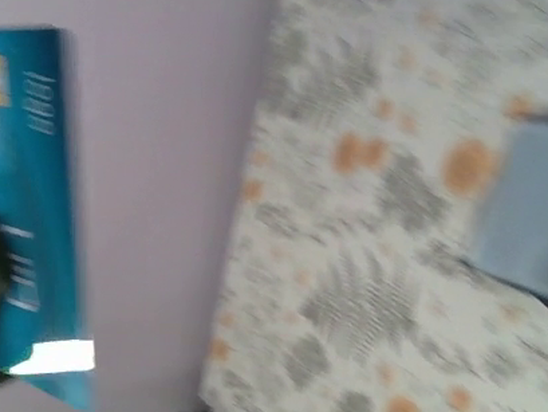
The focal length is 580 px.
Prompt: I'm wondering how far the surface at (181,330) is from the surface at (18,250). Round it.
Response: about 66 cm

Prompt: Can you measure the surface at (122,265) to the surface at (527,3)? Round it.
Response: about 51 cm

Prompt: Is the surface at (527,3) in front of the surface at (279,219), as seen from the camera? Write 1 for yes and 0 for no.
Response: 1

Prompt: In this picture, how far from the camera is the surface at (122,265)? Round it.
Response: about 71 cm

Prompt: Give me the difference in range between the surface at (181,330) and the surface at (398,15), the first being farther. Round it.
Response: about 23 cm

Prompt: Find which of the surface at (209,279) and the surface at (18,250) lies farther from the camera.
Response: the surface at (209,279)

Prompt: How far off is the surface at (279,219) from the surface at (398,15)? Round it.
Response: about 24 cm

